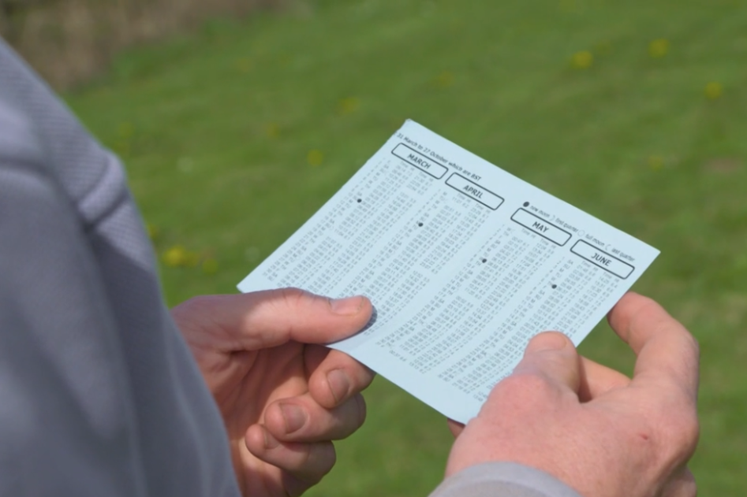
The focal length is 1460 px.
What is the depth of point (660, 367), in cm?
49.9
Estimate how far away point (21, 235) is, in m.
0.338
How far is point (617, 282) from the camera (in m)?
0.541
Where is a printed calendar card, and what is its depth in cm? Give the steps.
Position in the image: (454, 268)
Endpoints: (278, 249), (630, 285)
Size in the image = sqrt((630 - 278)^2 + (285 - 249)^2) = 354 px
Real size ≈ 13.5 cm
Distance from the camera = focal length * real size / size in the image = 1460 * 13.5 / 354 = 55.7 cm
